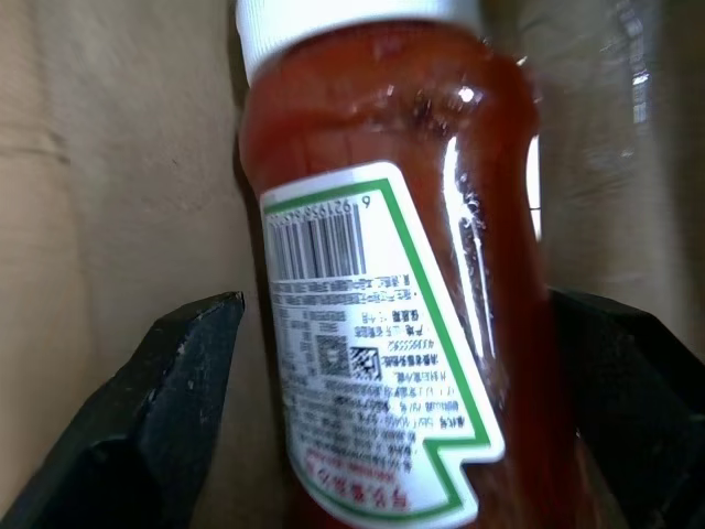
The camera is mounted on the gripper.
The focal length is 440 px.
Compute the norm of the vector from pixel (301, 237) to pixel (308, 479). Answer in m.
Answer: approximately 0.044 m
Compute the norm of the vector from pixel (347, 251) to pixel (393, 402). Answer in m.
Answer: approximately 0.027 m
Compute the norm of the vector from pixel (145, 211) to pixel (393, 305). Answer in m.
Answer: approximately 0.065 m
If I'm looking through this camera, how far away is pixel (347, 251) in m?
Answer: approximately 0.074 m
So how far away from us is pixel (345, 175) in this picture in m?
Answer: approximately 0.074 m
